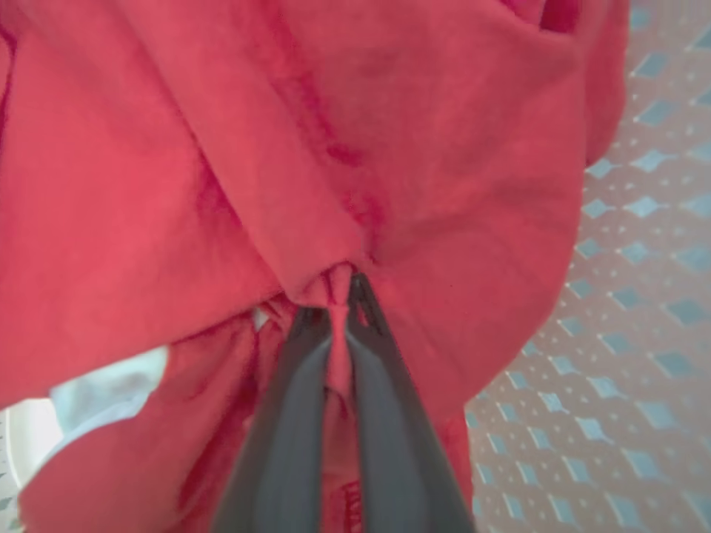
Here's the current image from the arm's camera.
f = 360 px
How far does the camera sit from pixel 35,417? Close to 16.3 cm.
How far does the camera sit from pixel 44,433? Close to 16.4 cm.
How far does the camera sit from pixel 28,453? Close to 15.9 cm.
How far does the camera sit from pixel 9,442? Close to 15.6 cm.
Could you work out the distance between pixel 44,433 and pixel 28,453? About 1.0 cm, straight-line.
